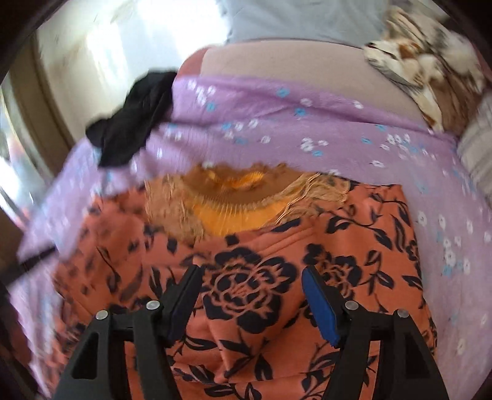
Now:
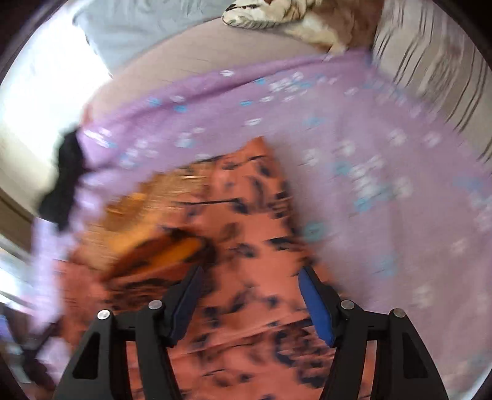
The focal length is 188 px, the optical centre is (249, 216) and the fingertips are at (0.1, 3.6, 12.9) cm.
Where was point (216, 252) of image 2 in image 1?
[361, 272]
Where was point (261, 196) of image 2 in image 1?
[403, 238]
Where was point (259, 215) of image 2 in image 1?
[399, 252]
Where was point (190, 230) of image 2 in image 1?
[330, 240]
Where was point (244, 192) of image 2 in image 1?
[388, 227]
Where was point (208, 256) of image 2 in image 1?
[352, 274]
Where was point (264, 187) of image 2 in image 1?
[404, 231]
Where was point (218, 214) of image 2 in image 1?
[362, 237]
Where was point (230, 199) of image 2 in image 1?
[375, 228]
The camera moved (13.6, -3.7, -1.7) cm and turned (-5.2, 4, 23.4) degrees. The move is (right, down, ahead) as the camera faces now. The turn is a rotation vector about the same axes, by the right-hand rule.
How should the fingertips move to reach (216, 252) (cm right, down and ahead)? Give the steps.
Same point in image 1: (361, 272)
Lens distortion: too large to triangulate
Depth ≈ 18.4 cm
Right of the camera ≈ -3.4 cm
Down from the camera ≈ 3.6 cm
From the fingertips = (right, down, depth) - fingertips = (-3.4, 3.6, 18.4) - (0.1, 3.6, 12.9) = (-3.5, 0.0, 5.5) cm
Would the fingertips close on that exact spot? no
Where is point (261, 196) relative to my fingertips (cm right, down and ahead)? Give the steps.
Same point in image 1: (403, 238)
Lens distortion: too large to triangulate
Depth ≈ 19.6 cm
Right of the camera = (x - centre x) * depth / focal length = (261 - 249) * 19.6 / 188 = 1.3 cm
Down from the camera = (y - centre y) * depth / focal length = (196 - 216) * 19.6 / 188 = -2.1 cm
From the fingertips = (right, down, depth) - fingertips = (1.3, -2.1, 19.6) - (0.1, 3.6, 12.9) = (1.2, -5.7, 6.7) cm
Would the fingertips close on that exact spot? no
